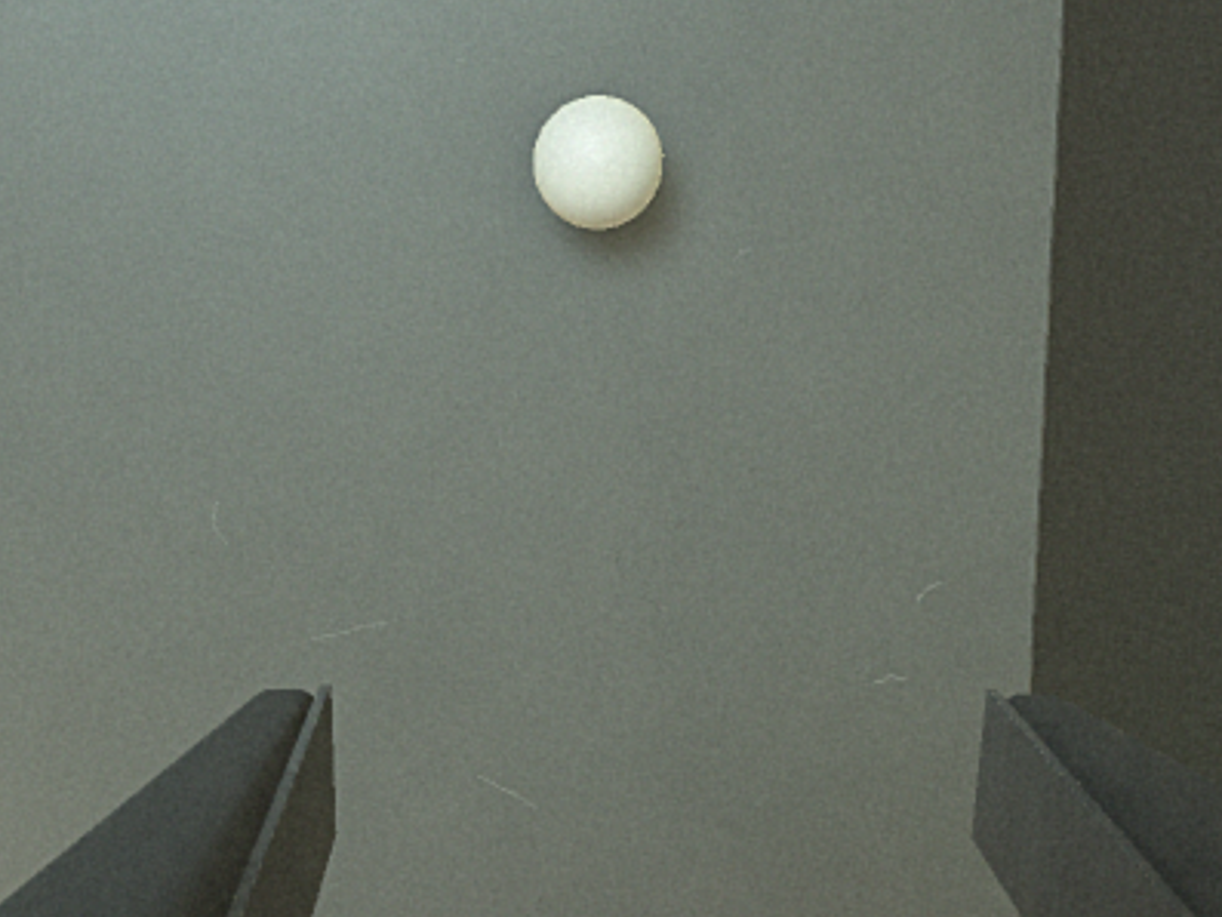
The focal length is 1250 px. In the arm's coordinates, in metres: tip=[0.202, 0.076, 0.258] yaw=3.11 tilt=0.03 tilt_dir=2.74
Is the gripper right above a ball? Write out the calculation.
Ball: pixel (598, 161)
Going straight down, the gripper lands at: (533, 290)
Offset right in the image ≈ 0.017 m
Offset up in the image ≈ 0.043 m
Image right, in the arm's axes = (cos(yaw), sin(yaw)) = (cos(3.11), sin(3.11)) = (-1.000, 0.032)
Image up, in the arm's axes = (-sin(yaw), cos(yaw)) = (-0.032, -1.000)
Move = offset right × image right + offset up × image up = 0.017 × (-1.000, 0.032) + 0.043 × (-0.032, -1.000) = (-0.018, -0.042) m
Goal = tip + move = (0.202, 0.076) + (-0.018, -0.042) = (0.184, 0.034) m
Length of the move = √((-0.018)² + (-0.042)²) = 0.046 m
Lined up (within 0.02 m)? 0.046 ≥ 0.02, so no
